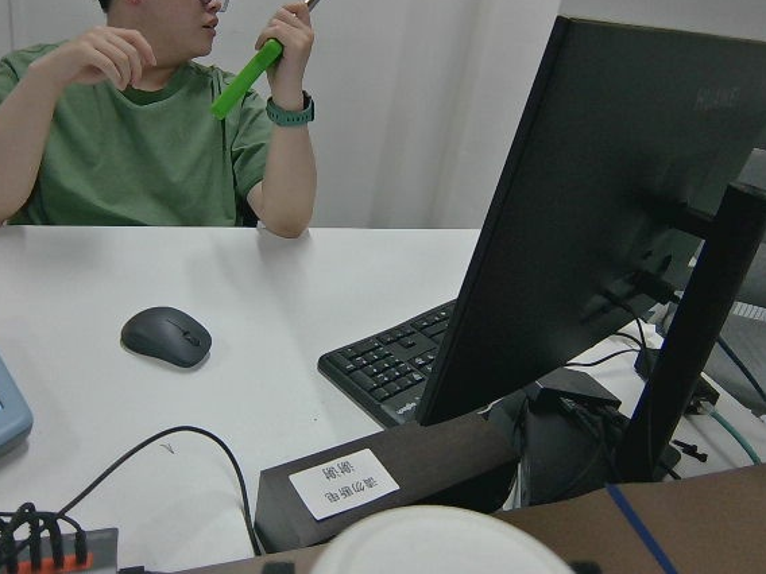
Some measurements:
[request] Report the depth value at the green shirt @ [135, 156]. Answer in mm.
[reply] 1016 mm
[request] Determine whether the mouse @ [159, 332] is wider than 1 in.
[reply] Yes
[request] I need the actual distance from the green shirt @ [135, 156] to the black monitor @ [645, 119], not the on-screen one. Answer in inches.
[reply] 32.0 in
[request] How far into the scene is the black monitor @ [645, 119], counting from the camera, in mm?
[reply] 459 mm
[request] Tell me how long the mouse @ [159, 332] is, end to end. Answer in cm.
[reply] 10.0 cm
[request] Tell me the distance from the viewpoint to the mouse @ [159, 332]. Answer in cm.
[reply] 71.4 cm
